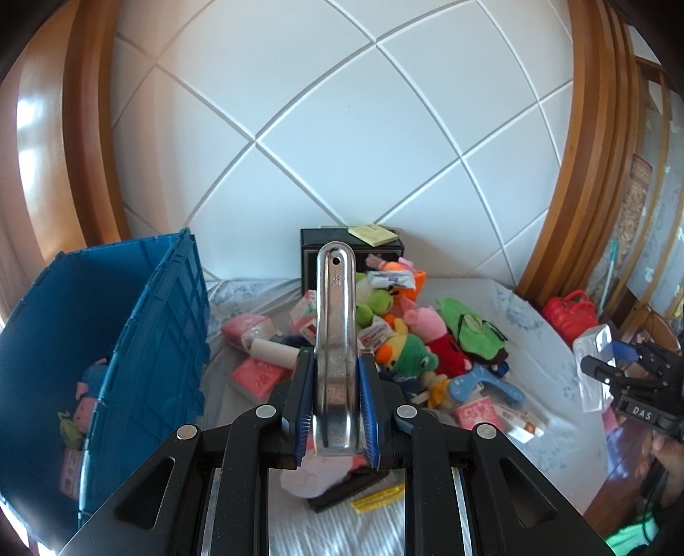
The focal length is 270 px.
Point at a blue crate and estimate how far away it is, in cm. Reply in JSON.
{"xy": [129, 300], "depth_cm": 48.7}
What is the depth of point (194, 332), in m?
0.414
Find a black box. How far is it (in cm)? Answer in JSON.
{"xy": [312, 238], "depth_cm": 69.9}
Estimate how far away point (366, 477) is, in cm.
37.0
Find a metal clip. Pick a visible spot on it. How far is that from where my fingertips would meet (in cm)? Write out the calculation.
Where the fingertips would meet: at (336, 361), depth ~ 13.1 cm
Metal clip: at (336, 400), depth ~ 10.5 cm
Ahead = object depth - fingertip depth = 10.5 - 13.1 = -2.6 cm
Right of the fingertips ~ 0.0 cm
Down from the fingertips ~ 1.1 cm
Distance = sqrt(ahead**2 + right**2 + down**2) = sqrt((-2.6)**2 + 0.0**2 + 1.1**2) = 2.8 cm
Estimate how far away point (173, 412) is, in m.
0.279
